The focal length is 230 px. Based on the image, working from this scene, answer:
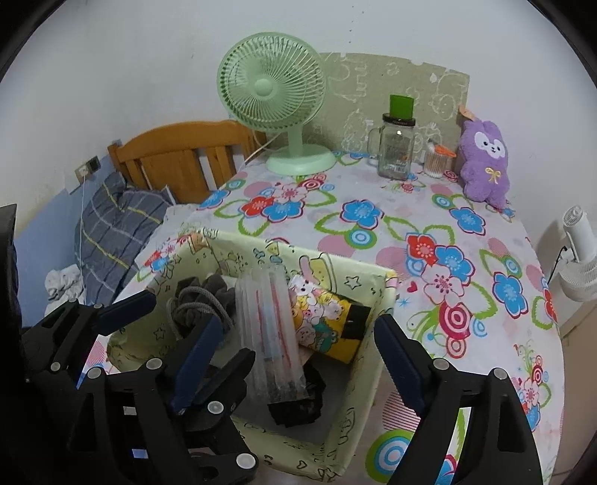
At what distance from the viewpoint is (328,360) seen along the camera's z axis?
0.193 meters

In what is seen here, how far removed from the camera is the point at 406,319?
236mm

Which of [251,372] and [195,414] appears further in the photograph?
[251,372]

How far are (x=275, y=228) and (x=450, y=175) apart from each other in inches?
18.68

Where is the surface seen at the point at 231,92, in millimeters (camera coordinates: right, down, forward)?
(-126, -315, 349)

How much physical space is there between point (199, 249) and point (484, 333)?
348 mm

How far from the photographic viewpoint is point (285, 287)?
18.0 cm

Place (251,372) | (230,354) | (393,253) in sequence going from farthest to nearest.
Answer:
(393,253) > (230,354) > (251,372)

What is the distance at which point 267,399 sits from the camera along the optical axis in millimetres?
135

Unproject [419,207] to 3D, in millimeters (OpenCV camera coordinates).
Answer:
(232, -91, 382)

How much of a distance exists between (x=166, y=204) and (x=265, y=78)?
2.400ft

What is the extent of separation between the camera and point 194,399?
2.85 inches

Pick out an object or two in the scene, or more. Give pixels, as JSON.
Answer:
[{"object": "clear plastic-wrapped packet", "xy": [269, 328]}, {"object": "purple plush", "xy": [485, 164]}]

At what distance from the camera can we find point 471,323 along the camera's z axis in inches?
8.43

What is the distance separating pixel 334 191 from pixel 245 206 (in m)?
0.176

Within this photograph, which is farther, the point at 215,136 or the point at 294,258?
the point at 215,136

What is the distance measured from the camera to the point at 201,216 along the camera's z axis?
1.381 feet

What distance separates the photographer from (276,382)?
139mm
